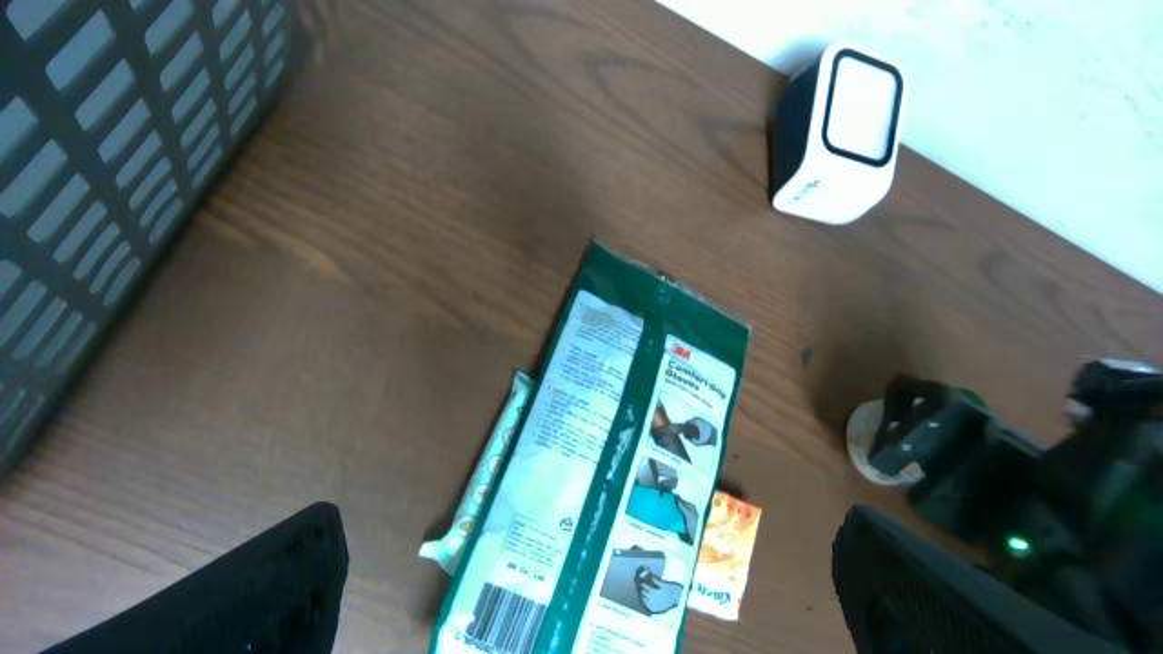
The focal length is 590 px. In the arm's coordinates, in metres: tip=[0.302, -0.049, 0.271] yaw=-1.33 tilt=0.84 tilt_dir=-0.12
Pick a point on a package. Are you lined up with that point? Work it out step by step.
Package: pixel (571, 582)
Spot straight below the gripper: (403, 519)
Error right in the image ≈ 0.088 m
Error up in the image ≈ -0.032 m
Image right, in the arm's axes = (cos(yaw), sin(yaw)) = (cos(-1.33), sin(-1.33)) = (0.238, -0.971)
Image up, in the arm's axes = (-sin(yaw), cos(yaw)) = (0.971, 0.238)
Move = error right * image right + error up * image up = 0.088 * (0.238, -0.971) + (-0.032) * (0.971, 0.238) = (-0.010, -0.093) m
Target = tip + move = (0.302, -0.049) + (-0.010, -0.093) = (0.292, -0.142) m
Distance to move = sqrt((-0.010)^2 + (-0.093)^2) = 0.094 m
Lined up (within 0.02 m)? 0.094 >= 0.02, so no
